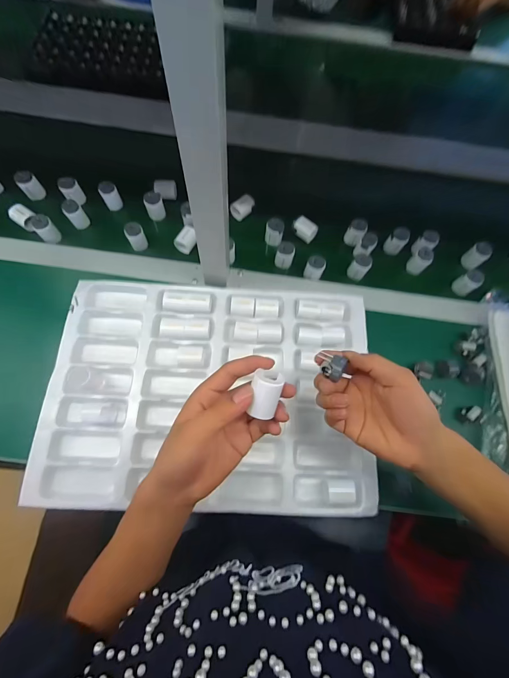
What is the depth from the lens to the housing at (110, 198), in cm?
53.7
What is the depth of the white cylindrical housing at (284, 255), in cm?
52.3
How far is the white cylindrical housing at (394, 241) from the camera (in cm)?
54.4
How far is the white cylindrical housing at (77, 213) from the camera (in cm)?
52.8
